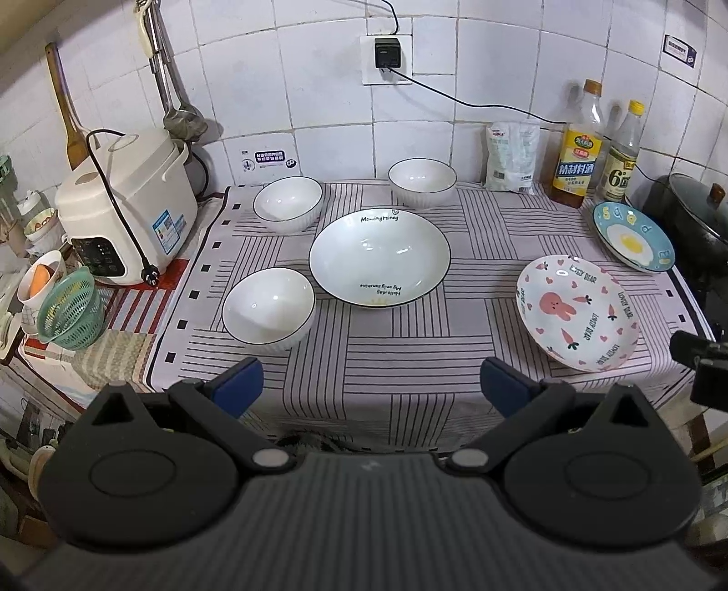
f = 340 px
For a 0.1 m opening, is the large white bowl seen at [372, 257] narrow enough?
no

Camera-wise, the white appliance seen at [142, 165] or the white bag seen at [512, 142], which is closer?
The white appliance is closer.

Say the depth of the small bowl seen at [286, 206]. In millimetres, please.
577 mm, roughly.

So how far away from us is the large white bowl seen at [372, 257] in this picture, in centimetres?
Close to 51.7 cm.

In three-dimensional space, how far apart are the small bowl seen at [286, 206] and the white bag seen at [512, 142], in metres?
About 0.426 m, straight-line.

